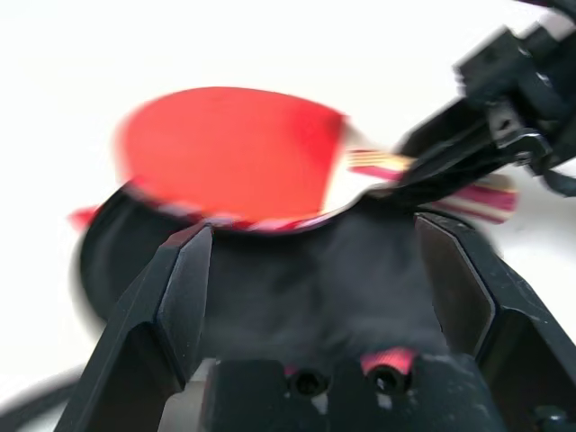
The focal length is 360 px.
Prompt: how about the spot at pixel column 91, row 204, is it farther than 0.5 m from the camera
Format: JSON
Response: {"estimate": false}

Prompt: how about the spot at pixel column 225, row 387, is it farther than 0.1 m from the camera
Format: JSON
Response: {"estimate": false}

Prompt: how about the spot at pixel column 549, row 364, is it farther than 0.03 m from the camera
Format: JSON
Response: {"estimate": true}

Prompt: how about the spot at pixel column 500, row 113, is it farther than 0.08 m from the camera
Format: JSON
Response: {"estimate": true}

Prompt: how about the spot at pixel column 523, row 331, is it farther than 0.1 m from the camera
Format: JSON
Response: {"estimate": false}

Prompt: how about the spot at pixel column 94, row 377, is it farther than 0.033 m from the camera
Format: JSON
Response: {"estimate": true}

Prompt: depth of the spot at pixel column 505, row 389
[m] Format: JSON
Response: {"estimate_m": 0.077}

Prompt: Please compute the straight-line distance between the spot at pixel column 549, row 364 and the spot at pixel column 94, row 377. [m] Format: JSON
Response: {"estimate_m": 0.084}

